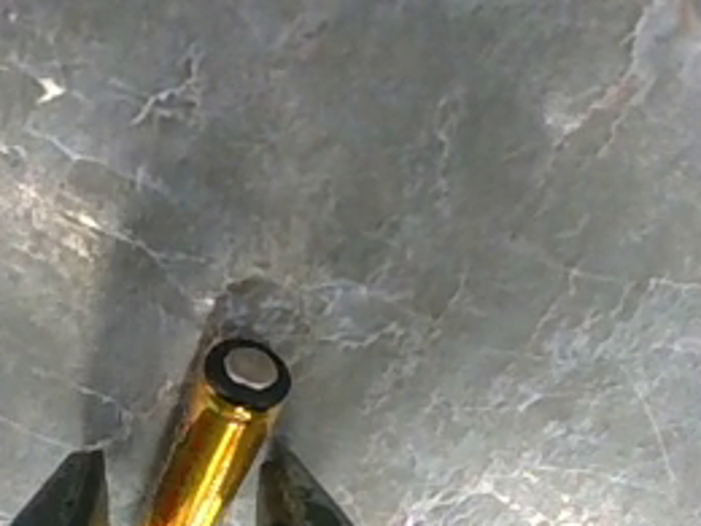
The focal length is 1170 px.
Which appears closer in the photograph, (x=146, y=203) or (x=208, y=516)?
(x=146, y=203)

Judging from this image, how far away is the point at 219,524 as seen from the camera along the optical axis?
0.15m

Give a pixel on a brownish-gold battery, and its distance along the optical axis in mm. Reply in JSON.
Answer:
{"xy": [211, 462], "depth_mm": 142}

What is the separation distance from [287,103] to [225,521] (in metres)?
0.07

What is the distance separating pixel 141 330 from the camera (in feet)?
0.44

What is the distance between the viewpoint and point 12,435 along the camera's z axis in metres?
0.15

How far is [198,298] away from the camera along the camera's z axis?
13.1cm

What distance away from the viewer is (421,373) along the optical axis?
0.14 metres

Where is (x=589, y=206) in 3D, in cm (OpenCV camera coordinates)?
(2.3, -0.5, 12.2)

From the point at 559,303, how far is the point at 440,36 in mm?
35

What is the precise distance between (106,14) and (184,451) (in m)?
0.06

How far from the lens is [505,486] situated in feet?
0.49

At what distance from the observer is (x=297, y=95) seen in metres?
0.11

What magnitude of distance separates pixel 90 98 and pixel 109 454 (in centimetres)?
5.3

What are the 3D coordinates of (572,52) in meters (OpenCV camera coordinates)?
(0.020, -0.019, 0.111)

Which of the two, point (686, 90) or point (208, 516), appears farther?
point (208, 516)

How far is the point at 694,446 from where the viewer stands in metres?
0.14
